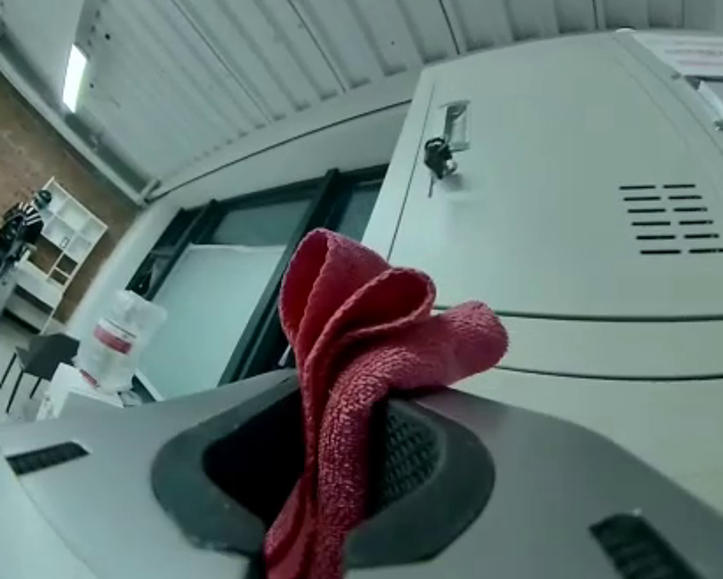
**Please report the distance between the lens and the spot at pixel (423,85). (Unit: mm)**
343 mm

**From where this photo was taken, how far away is the spot at pixel (416,182)? (Unit: mm)**
242 mm

**what is distance of the spot at pixel (405,344) to the camera
(Unit: mm)**
86 mm

**Say which is more distant from the camera: the spot at pixel (264,50) or the spot at pixel (523,333).**
the spot at pixel (264,50)

**which is nearer, the spot at pixel (160,291) or the spot at pixel (493,80)**
the spot at pixel (493,80)

**need distance the spot at pixel (423,85) to the spot at pixel (405,344)
(Unit: mm)**
432 mm

**The spot at pixel (493,80) from the spot at pixel (416,182), distance? (Unit: mm)**
211 mm

